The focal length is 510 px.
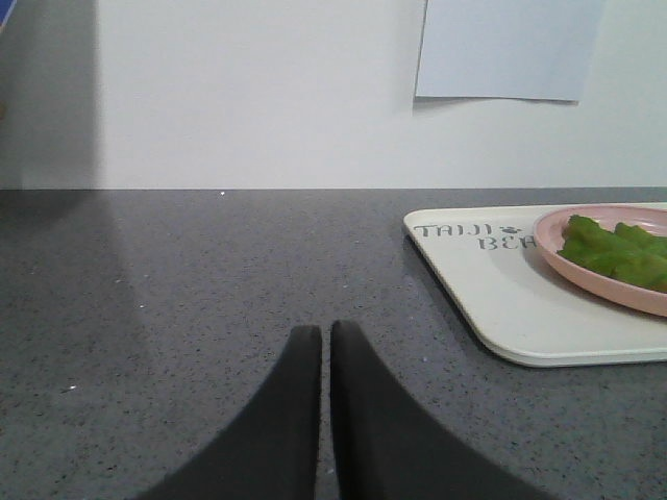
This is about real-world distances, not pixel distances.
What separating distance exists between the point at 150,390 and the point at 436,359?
168mm

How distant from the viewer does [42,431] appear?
0.835ft

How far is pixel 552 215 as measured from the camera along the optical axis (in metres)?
0.490

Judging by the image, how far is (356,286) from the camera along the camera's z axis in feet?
1.341

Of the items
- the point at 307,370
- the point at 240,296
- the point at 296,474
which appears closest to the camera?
the point at 296,474

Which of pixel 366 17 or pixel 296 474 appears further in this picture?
pixel 366 17

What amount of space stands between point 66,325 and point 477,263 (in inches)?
12.94

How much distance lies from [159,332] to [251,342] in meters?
0.063

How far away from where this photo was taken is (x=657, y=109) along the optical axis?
25.81 inches

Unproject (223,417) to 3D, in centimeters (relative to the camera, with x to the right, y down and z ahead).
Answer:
(-5.0, 9.7, 26.6)

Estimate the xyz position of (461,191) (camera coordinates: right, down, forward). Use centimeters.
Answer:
(18.5, -4.9, 67.7)

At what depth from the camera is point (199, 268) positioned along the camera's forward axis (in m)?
0.439

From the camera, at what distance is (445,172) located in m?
0.680

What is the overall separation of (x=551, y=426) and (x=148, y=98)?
0.563 meters

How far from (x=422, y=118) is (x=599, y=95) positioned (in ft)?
0.729

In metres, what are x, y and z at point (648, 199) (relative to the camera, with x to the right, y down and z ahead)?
(0.410, -0.036, 0.645)

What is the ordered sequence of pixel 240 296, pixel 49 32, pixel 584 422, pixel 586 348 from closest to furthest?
pixel 584 422 → pixel 586 348 → pixel 240 296 → pixel 49 32

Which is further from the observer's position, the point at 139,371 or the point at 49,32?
the point at 49,32

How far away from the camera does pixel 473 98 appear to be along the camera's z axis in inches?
25.42

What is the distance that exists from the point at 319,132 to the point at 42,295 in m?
0.383

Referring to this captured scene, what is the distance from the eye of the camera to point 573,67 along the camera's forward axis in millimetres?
631

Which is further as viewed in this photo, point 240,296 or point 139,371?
point 240,296

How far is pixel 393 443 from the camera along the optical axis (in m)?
0.070
